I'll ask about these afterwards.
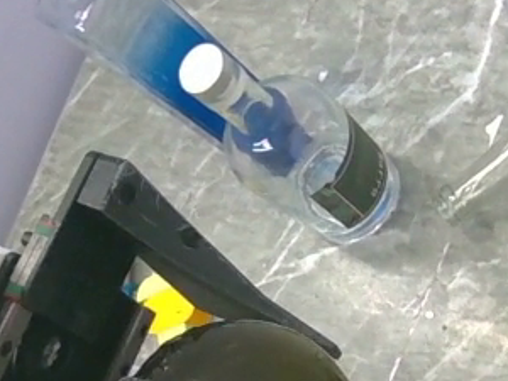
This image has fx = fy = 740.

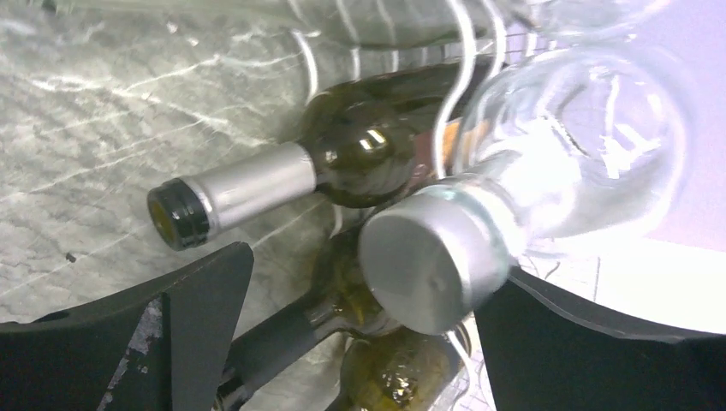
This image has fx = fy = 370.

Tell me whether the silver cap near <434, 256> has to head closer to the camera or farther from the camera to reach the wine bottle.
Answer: farther
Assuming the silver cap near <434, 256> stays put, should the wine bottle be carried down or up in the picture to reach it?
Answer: down
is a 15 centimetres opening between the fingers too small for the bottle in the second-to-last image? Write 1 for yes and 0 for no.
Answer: 0
